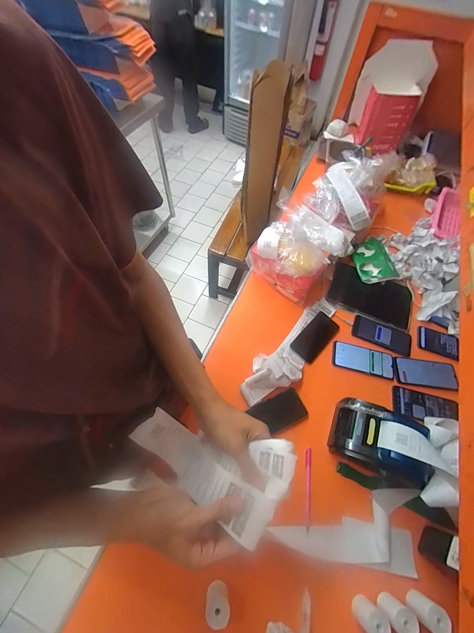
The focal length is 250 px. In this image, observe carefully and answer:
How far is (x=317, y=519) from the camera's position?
524 mm

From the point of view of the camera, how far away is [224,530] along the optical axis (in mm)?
310

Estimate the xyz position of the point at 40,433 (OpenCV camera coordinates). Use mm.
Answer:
(-180, 107, 227)

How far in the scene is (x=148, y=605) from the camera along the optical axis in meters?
0.482

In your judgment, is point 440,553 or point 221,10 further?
point 221,10

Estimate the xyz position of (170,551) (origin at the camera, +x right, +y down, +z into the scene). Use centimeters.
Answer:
(-7.6, 26.8, 28.3)

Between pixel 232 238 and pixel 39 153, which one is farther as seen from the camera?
pixel 232 238

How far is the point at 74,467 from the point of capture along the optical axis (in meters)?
0.304

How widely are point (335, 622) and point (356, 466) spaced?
257 millimetres

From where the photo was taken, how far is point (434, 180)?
0.932m

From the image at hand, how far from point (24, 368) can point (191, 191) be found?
2052mm

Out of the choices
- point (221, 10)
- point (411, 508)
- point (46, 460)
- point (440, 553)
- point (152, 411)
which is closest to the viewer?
point (46, 460)

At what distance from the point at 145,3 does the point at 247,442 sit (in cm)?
280.9

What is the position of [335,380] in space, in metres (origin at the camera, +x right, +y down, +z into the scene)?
(0.258, 0.167, 0.649)

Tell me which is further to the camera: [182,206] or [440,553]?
[182,206]

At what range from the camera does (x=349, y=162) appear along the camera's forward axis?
86.1cm

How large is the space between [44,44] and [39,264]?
0.145m

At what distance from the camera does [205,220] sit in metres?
1.894

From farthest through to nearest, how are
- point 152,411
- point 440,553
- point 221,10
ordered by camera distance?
point 221,10
point 440,553
point 152,411

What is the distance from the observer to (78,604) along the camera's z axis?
1.526 feet

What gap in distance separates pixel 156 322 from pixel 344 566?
0.610 meters

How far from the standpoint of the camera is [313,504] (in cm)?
53.8

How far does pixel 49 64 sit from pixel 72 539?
43.7 cm
